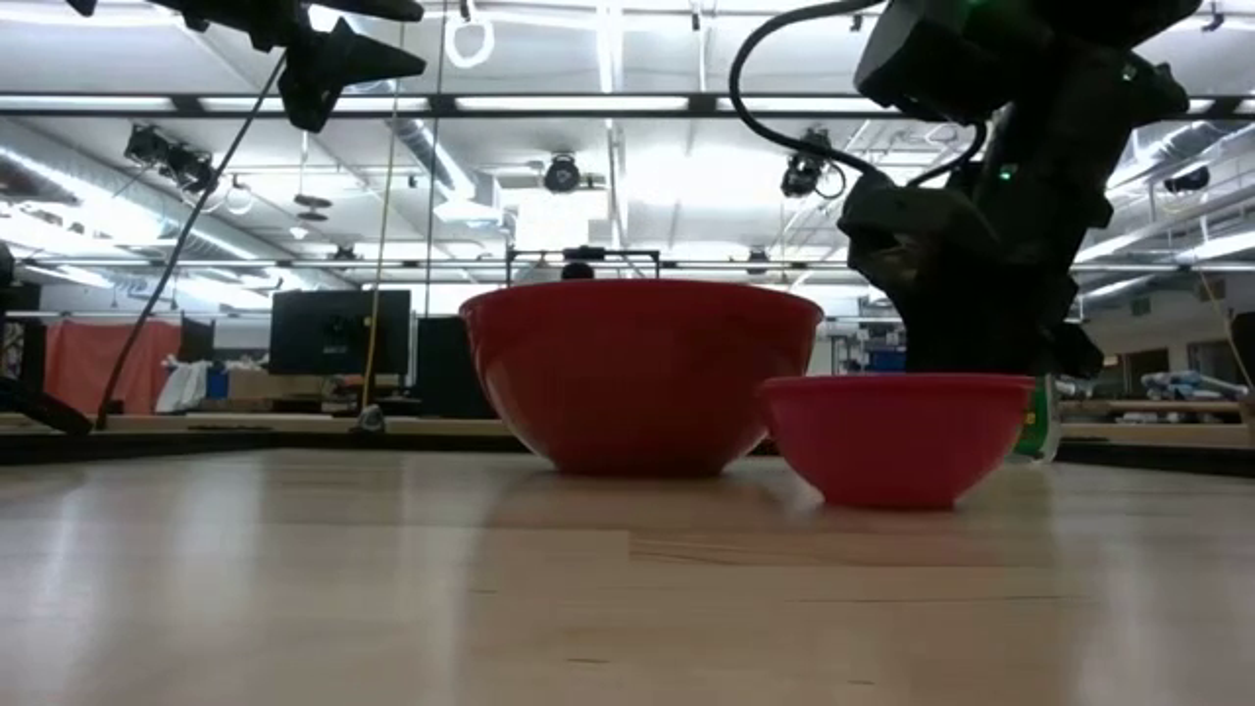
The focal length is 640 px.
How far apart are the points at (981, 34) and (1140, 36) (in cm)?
10.2
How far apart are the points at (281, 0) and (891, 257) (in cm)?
40.8
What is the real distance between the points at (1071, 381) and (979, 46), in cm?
19.1
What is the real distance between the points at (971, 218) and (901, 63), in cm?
9.6
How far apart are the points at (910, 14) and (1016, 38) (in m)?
0.046
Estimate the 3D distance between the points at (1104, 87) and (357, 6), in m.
0.411
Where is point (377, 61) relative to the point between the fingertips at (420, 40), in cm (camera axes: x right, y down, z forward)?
-3.4, 0.9, 1.2
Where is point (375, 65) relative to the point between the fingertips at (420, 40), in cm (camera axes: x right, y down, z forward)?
-3.5, 1.3, 1.0
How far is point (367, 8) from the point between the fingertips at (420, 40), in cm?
4.1
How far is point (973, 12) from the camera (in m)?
0.277
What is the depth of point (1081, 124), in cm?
28.9
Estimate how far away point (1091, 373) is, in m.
0.331
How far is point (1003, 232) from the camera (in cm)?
25.3
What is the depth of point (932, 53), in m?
0.284
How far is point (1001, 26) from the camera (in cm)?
27.9
